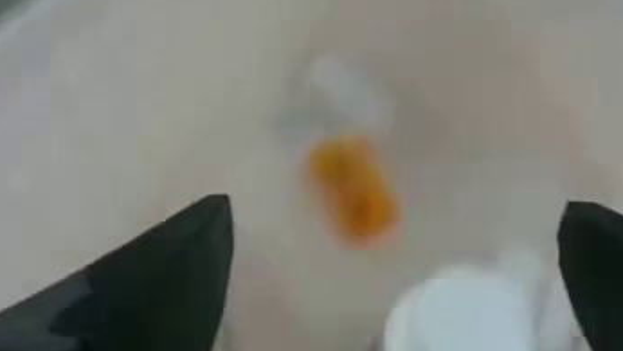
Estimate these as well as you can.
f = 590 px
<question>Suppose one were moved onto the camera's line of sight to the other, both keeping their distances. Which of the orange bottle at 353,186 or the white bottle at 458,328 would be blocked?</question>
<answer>the orange bottle</answer>
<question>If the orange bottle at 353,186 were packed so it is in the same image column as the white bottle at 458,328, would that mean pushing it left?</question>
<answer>no</answer>
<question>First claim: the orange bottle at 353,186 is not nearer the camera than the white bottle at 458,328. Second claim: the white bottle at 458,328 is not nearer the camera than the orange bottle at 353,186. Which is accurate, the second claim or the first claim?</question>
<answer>the first claim</answer>
